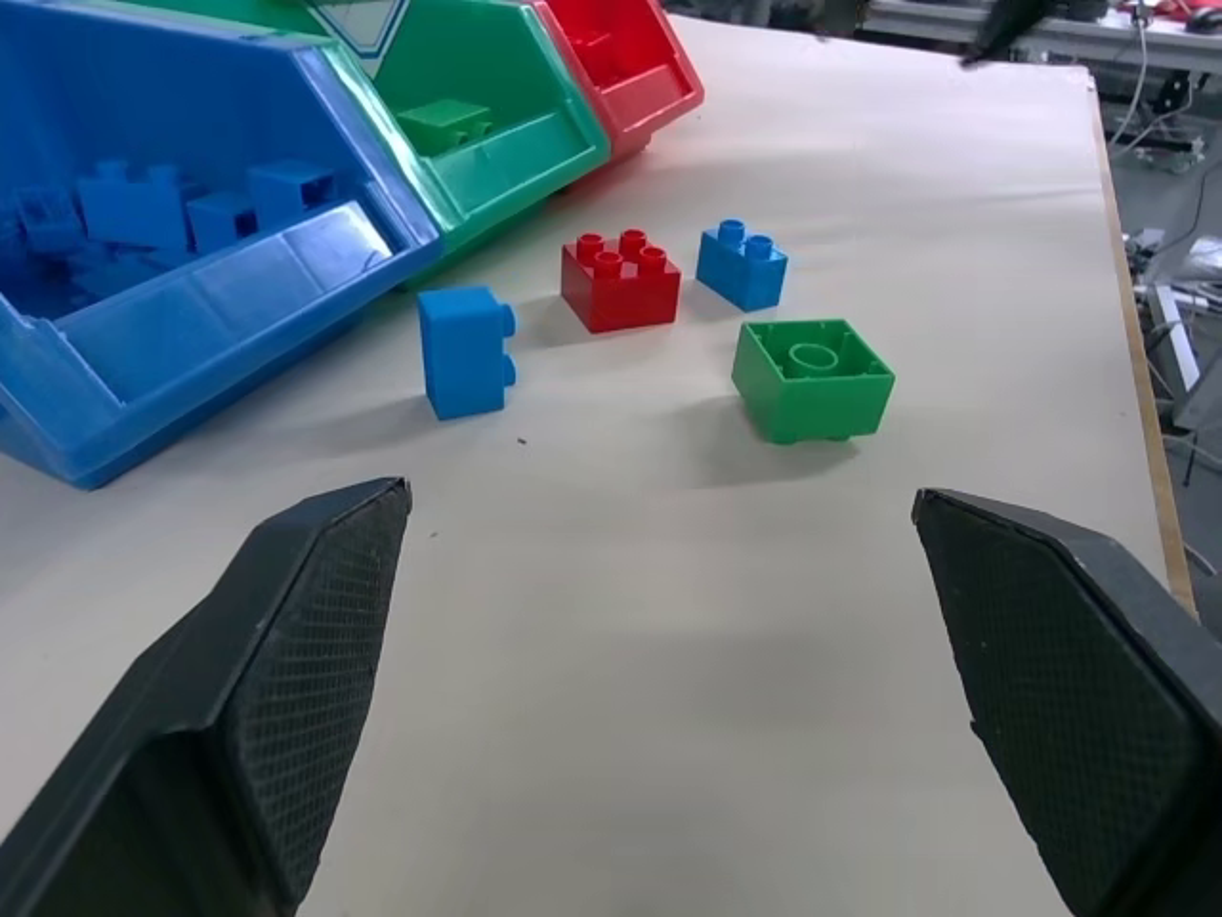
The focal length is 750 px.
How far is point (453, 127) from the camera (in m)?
0.265
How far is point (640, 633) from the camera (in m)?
0.154
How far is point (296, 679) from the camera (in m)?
0.067
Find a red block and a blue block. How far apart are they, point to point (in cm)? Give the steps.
Red block: at (617, 287), depth ≈ 24.8 cm
Blue block: at (464, 323), depth ≈ 19.7 cm
Gap in the image plane ≈ 4.6 cm
Depth gap = 24.8 - 19.7 = 5.1 cm
Distance = √(gap in the image plane² + depth gap²) = √(4.6² + 5.1²) = 6.9 cm
